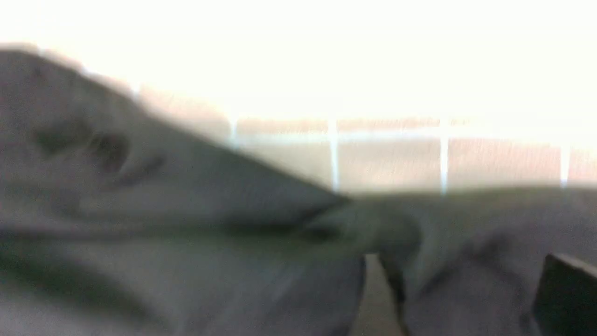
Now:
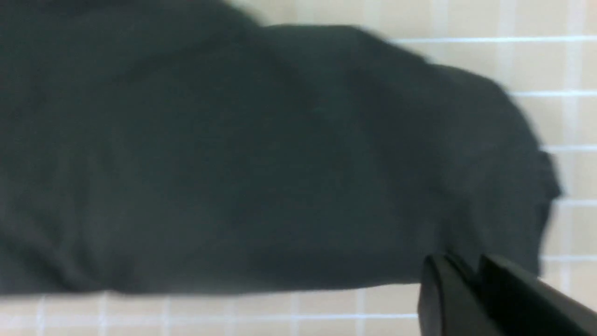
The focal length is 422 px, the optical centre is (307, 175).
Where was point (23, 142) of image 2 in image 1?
out of view
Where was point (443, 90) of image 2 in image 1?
out of view
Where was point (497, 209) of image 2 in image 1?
out of view
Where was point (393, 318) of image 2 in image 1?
out of view
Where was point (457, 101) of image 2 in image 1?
out of view
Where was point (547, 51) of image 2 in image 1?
out of view
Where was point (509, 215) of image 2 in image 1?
out of view
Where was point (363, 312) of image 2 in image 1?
out of view
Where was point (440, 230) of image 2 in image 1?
out of view
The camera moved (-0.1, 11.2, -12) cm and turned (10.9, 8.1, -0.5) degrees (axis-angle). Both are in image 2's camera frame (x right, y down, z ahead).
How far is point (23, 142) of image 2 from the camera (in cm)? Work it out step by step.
Match in image 1: out of view, so can't triangulate
Depth by eye ≈ 31.7 cm
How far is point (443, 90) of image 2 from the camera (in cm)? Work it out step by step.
Match in image 1: out of view, so can't triangulate
Depth by eye ≈ 30.1 cm
